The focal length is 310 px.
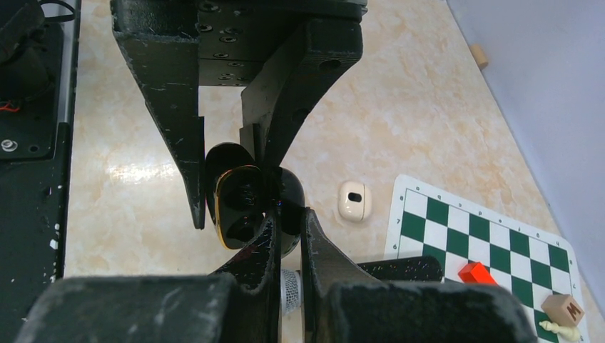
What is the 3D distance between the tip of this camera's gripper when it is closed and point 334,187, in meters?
0.29

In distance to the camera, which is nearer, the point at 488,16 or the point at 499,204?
the point at 499,204

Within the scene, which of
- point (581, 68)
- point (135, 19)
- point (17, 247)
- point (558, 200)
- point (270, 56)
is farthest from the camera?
point (558, 200)

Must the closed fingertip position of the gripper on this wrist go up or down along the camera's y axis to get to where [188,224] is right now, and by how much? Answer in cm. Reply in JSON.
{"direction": "down", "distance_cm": 3.8}

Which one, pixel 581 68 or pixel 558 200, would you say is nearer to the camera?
pixel 581 68

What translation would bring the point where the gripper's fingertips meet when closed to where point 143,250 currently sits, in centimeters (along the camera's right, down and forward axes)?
(-17.1, 6.4, 18.7)

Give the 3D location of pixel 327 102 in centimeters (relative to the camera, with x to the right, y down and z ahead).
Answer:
(4.0, -11.2, 48.7)

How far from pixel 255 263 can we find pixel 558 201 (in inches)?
25.50

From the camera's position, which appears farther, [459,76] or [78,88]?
[459,76]

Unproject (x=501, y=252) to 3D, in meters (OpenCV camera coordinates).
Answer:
(0.301, 0.119, 0.463)

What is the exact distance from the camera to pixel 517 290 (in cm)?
44.4

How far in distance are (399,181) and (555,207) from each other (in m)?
0.31

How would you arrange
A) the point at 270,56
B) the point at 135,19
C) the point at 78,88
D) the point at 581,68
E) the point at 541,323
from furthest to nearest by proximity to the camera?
the point at 581,68, the point at 541,323, the point at 78,88, the point at 270,56, the point at 135,19

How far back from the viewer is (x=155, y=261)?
336mm

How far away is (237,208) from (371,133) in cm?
38.1

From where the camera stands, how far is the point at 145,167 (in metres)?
0.37

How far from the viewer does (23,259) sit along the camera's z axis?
303 mm

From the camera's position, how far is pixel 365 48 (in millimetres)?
562

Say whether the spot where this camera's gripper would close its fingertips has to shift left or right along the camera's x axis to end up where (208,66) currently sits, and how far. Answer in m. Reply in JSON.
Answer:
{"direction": "left", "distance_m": 0.038}

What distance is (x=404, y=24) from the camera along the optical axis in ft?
2.04

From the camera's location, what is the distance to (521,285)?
44.9cm

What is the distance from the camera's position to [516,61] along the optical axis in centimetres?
58.8

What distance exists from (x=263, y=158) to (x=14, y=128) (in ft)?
1.19

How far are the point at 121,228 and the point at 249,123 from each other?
262 millimetres

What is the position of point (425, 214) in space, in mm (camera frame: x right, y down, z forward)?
(181, 59, 453)

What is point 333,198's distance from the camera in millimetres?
425

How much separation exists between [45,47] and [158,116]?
1.353ft
